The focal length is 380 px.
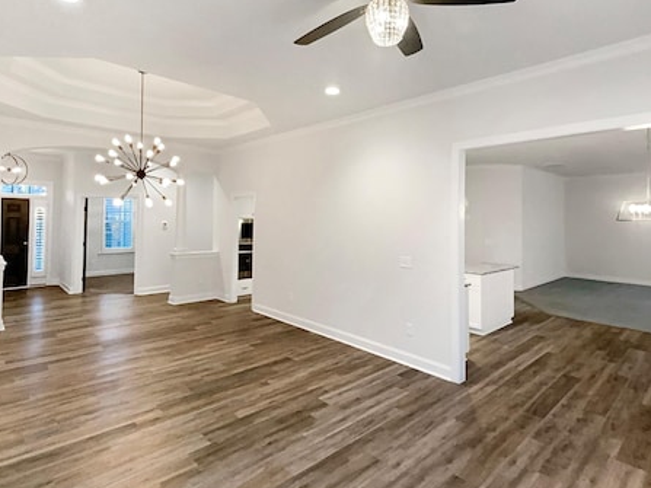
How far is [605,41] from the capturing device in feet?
8.93

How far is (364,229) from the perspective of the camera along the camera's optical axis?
4.89 meters

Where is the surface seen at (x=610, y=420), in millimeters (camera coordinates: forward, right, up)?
(3180, 2401, -1466)

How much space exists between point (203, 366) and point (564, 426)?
3547mm

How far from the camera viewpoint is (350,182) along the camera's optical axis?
5030 millimetres

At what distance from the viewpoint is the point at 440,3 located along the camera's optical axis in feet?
5.71

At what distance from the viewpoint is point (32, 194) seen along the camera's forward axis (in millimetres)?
9080

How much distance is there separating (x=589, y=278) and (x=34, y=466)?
39.2 feet

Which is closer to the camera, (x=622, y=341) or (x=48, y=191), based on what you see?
(x=622, y=341)

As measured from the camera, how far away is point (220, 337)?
18.0ft

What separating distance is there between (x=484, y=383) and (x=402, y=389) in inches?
34.0

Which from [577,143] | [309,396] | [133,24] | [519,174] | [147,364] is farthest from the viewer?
[519,174]

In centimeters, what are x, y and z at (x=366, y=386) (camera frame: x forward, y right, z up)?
(384, 42, -140)

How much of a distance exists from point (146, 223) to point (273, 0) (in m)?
7.58

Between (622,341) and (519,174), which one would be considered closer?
(622,341)

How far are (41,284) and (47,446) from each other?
803 centimetres

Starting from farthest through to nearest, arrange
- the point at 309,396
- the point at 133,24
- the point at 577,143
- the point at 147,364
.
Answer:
the point at 577,143
the point at 147,364
the point at 309,396
the point at 133,24

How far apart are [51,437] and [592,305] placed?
8.40 m

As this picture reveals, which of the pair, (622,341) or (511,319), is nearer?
(622,341)

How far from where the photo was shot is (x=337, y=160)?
5.19m

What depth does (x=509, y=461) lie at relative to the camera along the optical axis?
8.72ft

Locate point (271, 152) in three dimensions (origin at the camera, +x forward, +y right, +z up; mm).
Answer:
(6354, -889, 1563)

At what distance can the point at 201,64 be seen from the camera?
11.1 ft
